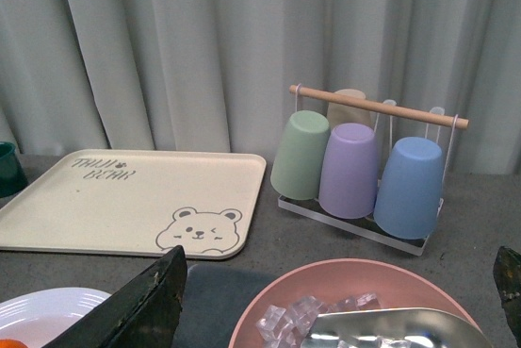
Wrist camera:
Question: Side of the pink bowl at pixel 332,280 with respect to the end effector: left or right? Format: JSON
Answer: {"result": "right"}

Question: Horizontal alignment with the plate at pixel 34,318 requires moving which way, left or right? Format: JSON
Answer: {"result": "left"}

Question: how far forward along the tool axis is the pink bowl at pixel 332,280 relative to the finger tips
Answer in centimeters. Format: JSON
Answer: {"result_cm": 18.5}

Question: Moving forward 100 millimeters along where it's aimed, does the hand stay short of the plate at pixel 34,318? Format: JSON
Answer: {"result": true}

